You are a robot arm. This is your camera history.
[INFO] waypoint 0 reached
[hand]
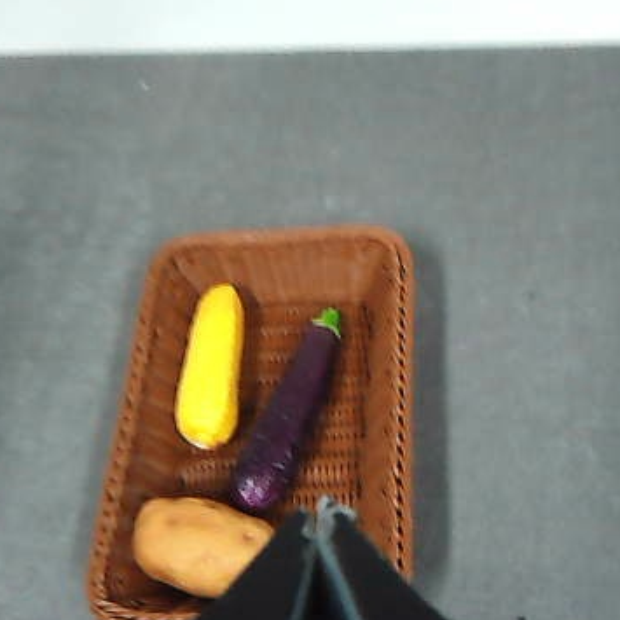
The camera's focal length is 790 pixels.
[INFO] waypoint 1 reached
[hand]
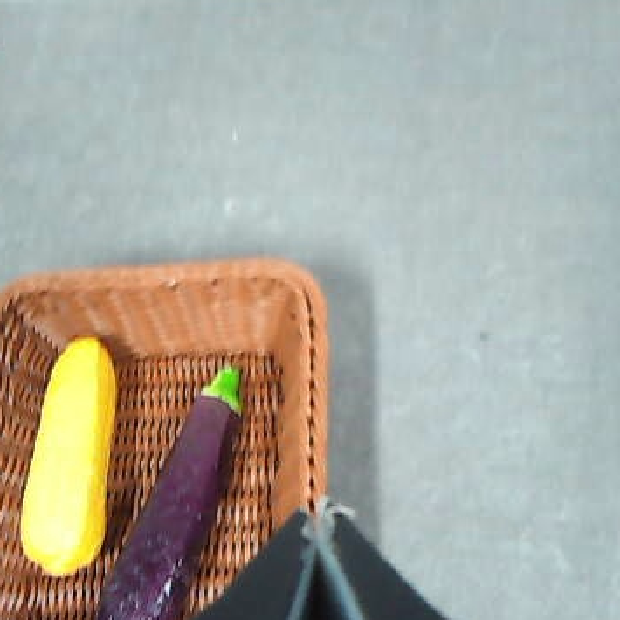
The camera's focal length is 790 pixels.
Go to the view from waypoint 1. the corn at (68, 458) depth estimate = 41 centimeters
